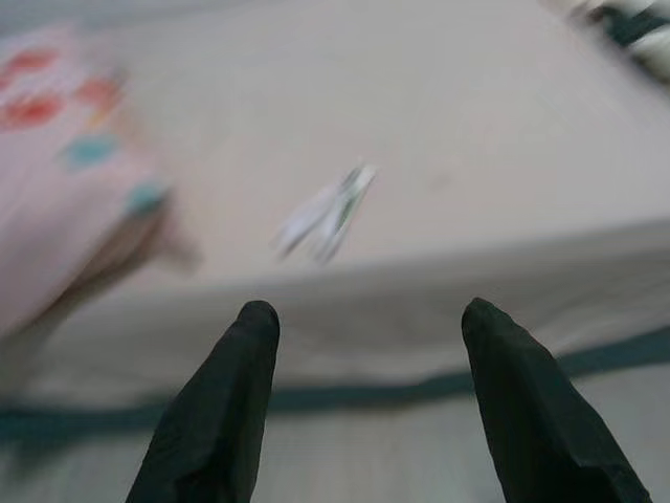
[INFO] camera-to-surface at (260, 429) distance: 8.4 cm
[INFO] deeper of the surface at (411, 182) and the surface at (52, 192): the surface at (411, 182)
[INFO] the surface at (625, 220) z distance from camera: 45.0 cm
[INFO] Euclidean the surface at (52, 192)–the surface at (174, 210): 15.5 cm
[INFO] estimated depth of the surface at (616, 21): 60.5 cm
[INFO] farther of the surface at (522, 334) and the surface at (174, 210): the surface at (174, 210)
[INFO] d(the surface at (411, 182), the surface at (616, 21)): 39.0 cm
